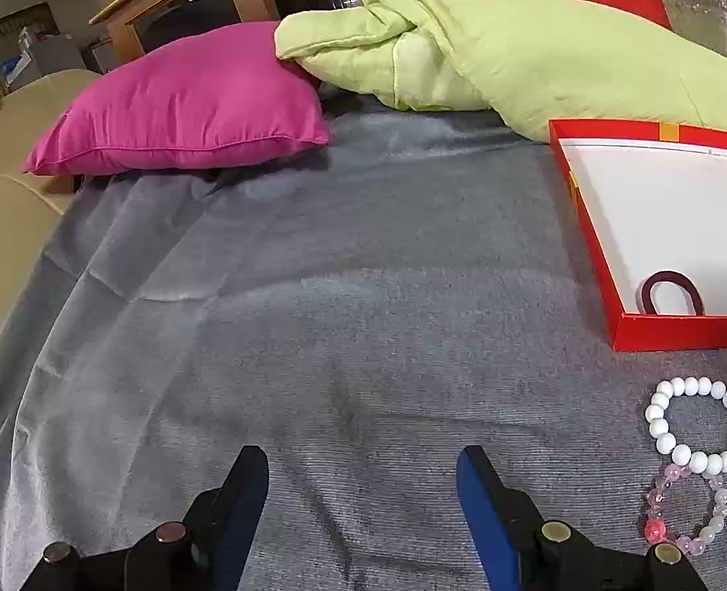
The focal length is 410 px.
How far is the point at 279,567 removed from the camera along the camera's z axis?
148 mm

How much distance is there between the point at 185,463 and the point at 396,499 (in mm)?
126

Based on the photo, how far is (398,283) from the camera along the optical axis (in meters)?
0.26

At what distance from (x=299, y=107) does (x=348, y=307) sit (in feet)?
0.89

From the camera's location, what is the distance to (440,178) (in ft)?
1.23

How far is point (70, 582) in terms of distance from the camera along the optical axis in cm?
4.8

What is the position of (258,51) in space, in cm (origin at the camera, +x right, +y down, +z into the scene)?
(-12.6, -30.8, 42.5)

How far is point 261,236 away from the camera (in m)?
0.37

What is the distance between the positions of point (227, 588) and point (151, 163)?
1.592ft

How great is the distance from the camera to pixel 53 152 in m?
0.38

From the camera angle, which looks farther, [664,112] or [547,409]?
[664,112]

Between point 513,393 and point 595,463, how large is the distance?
5.4 cm

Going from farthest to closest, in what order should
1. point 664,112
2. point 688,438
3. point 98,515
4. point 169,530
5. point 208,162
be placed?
1. point 208,162
2. point 664,112
3. point 98,515
4. point 688,438
5. point 169,530

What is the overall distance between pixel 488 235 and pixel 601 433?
168 mm

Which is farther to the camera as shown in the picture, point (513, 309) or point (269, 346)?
point (269, 346)

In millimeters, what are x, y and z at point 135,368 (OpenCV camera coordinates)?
(-183, 53, 282)

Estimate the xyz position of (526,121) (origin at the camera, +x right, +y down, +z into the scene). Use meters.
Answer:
(0.164, -0.182, 0.363)

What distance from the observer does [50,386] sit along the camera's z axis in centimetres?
28.9

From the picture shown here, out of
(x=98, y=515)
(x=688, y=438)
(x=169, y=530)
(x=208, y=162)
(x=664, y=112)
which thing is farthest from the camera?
(x=208, y=162)

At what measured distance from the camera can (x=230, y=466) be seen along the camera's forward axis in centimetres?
19.4

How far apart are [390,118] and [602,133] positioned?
0.24m

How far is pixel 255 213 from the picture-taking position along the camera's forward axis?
0.42 metres

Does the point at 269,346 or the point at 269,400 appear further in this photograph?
the point at 269,346
